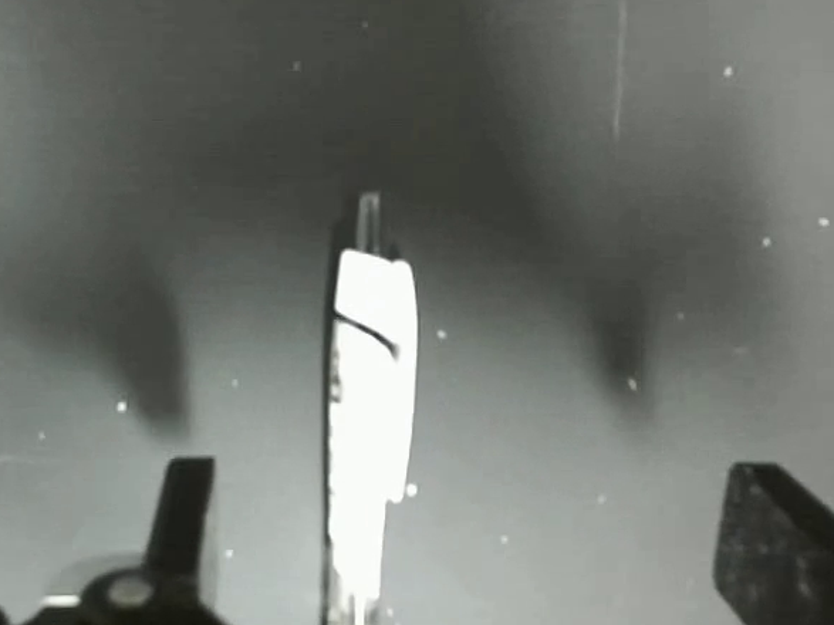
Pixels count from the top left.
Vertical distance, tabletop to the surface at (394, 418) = 0 cm
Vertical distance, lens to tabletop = 18 cm
